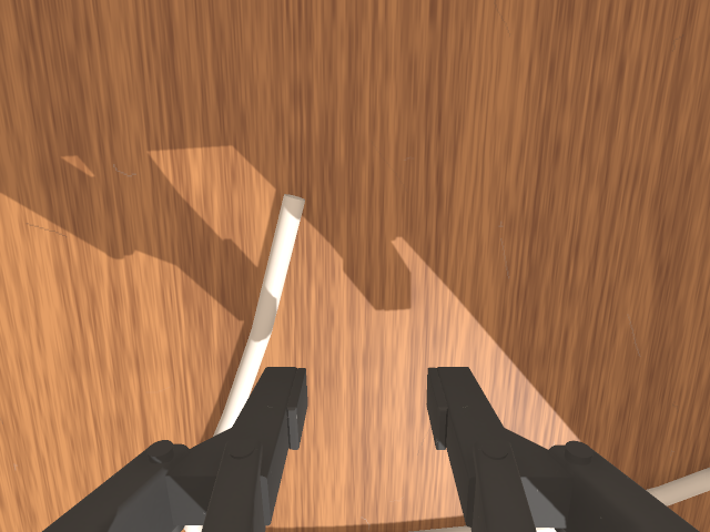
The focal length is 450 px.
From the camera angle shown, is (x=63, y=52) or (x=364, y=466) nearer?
(x=63, y=52)

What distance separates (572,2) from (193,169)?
11.0 centimetres

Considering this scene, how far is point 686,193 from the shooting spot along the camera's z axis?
0.132m

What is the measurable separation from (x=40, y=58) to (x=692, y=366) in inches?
8.29

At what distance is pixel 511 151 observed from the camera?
0.127m

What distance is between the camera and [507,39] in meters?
0.120

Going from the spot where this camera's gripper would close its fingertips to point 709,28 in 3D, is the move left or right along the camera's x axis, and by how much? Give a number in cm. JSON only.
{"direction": "right", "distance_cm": 9.1}

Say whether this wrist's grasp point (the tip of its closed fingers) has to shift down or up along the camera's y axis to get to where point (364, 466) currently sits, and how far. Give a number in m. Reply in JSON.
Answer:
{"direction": "down", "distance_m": 0.036}

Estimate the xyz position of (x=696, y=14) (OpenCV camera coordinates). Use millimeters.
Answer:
(90, -66, 120)

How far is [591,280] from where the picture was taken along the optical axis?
0.138m

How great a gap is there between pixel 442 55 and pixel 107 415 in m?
0.146

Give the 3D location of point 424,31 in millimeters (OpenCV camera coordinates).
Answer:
(18, -61, 119)

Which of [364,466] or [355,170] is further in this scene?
[364,466]

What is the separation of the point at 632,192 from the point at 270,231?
0.346ft

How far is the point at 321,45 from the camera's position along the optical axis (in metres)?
0.118

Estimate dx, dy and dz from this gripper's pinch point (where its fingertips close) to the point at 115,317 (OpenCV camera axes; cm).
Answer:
(-7.4, -1.6, 1.7)

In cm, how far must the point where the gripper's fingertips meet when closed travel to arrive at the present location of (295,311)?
3.3

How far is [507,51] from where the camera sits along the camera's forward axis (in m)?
0.121

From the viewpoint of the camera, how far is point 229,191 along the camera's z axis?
12.7cm

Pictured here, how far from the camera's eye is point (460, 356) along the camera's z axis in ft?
0.468

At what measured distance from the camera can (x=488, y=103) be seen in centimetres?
12.4

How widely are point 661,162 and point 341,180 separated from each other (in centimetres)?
9.2

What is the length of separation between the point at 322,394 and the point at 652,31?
13.8 cm

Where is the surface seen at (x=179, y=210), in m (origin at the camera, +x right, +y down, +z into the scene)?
(-0.049, -0.016, 0.128)
